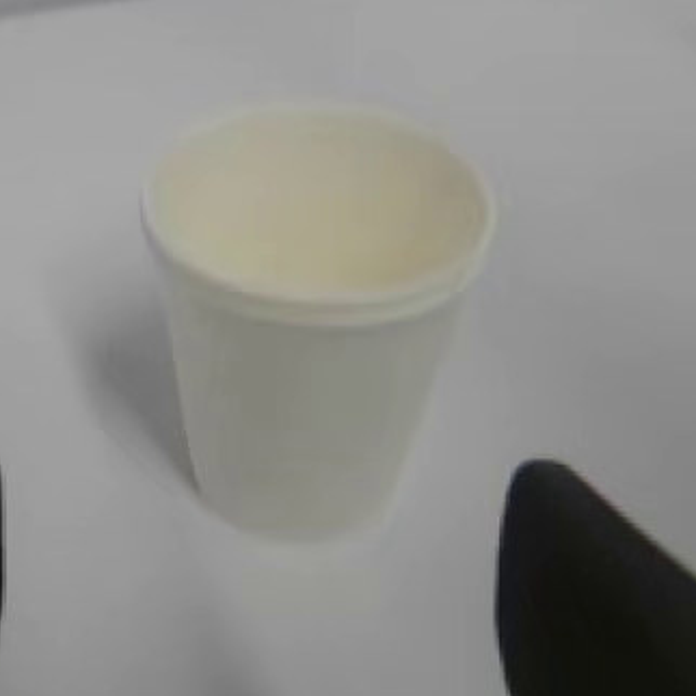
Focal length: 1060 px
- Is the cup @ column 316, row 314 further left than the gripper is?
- No
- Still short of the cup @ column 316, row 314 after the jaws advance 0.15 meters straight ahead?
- No
